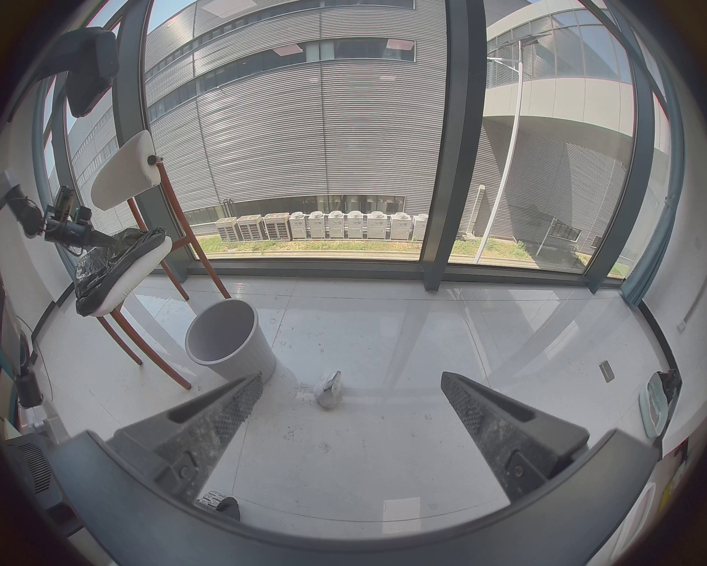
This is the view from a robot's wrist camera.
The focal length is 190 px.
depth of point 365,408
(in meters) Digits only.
0.519
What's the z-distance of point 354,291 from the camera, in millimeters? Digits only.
904
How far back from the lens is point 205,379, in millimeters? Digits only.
555
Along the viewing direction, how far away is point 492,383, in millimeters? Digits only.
540
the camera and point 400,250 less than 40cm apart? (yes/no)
No.
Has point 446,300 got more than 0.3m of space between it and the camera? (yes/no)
Yes.
